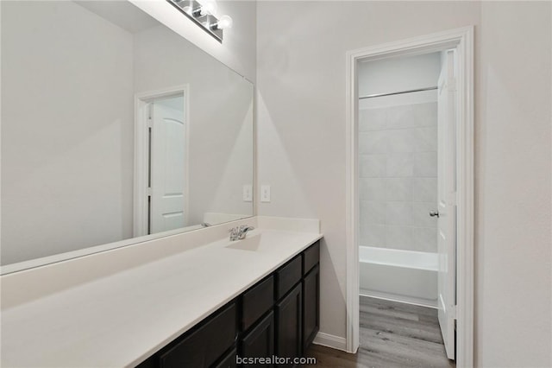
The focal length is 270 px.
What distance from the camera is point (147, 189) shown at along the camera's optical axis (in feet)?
4.27

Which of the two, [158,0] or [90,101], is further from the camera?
[158,0]

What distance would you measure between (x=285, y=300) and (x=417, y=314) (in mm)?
1685

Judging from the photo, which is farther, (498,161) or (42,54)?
(498,161)

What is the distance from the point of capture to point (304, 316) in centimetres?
167

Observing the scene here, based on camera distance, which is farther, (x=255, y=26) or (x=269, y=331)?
(x=255, y=26)

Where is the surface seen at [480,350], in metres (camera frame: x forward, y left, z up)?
(1.52, -1.14, -0.93)

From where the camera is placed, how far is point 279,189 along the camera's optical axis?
2.15 m

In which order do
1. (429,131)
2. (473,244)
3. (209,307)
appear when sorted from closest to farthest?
(209,307)
(473,244)
(429,131)

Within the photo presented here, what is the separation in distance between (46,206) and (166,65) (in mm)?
859

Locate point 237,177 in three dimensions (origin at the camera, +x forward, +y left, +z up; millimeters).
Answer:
(2066, 291, 49)

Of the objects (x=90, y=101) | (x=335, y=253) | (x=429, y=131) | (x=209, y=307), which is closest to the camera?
(x=209, y=307)

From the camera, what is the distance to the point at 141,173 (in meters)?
1.26

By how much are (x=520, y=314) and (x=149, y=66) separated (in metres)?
1.82

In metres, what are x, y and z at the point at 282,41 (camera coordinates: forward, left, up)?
(2.16, -0.05, 1.12)

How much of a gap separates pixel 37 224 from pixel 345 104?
178 centimetres

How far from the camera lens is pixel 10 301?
2.69 ft

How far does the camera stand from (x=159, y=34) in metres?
1.34

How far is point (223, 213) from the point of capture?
189 centimetres

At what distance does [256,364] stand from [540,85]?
1.43m

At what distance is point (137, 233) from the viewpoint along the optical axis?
126cm

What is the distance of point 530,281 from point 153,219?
4.98ft

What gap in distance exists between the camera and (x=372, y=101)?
11.1 ft
